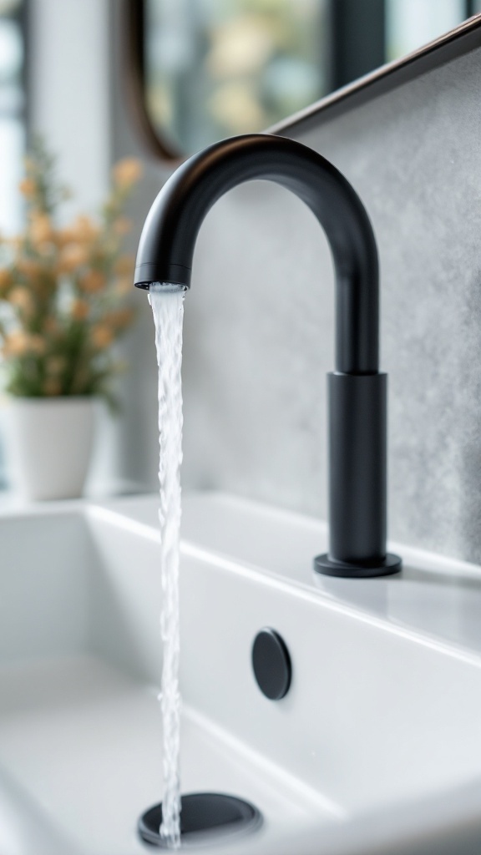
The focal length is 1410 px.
Prompt: What is the distance between the camera and the black drain cover? Reply in plain English.
Response: 76cm or so.

Prompt: What's the distance to the surface at (418, 710) from the camera position? Reply in plain English.
Response: Looks like 72cm.

Prompt: i need the depth for the surface at (479, 85)
Reply in plain English.
Response: 84cm.

Prompt: the depth at the surface at (80, 649)? Reply in plain English.
Response: Roughly 108cm.

